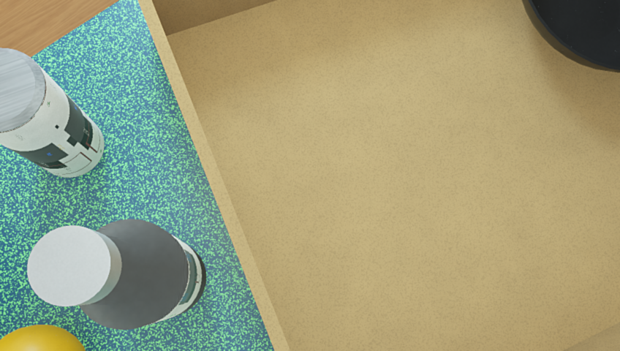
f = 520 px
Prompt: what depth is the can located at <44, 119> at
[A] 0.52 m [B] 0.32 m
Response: [B]

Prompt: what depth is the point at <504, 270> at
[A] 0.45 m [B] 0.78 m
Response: [A]

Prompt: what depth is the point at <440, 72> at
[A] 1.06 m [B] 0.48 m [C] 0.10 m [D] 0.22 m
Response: [B]

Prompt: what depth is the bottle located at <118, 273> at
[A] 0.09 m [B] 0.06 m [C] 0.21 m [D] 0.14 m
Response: [C]

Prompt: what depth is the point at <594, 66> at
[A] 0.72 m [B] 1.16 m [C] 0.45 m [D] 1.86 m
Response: [C]

